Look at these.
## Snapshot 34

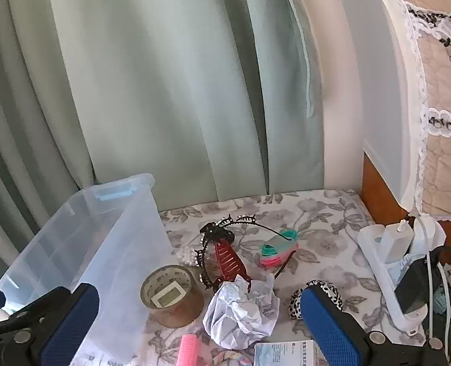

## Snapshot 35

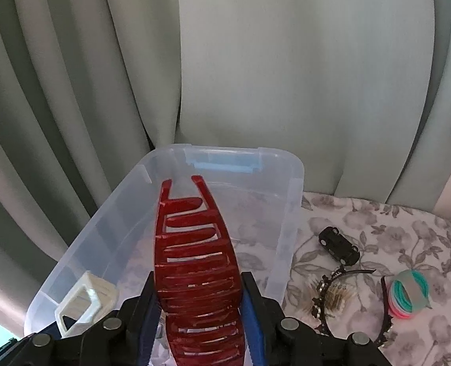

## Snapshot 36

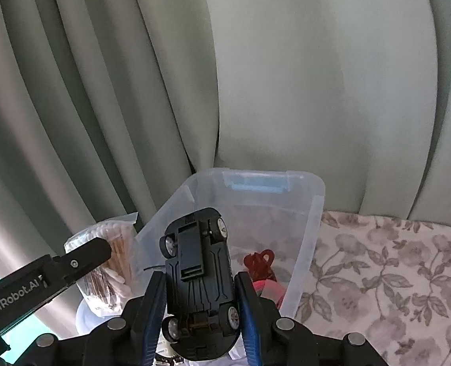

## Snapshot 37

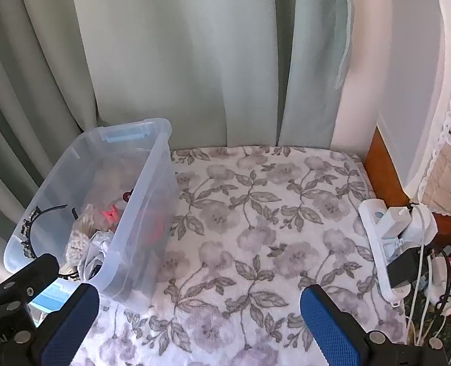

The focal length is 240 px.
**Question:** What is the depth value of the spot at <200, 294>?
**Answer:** 343 mm.

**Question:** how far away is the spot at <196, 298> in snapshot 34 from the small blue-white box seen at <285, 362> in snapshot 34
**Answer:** 159 mm.

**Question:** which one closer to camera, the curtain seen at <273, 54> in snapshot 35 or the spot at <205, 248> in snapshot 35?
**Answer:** The spot at <205, 248> in snapshot 35.

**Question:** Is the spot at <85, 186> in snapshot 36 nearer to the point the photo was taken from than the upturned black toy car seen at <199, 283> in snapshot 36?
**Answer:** No.

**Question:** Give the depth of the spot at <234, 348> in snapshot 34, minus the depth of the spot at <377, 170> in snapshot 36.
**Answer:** -100 mm.

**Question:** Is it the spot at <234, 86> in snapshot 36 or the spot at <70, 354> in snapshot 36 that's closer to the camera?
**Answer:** The spot at <70, 354> in snapshot 36.

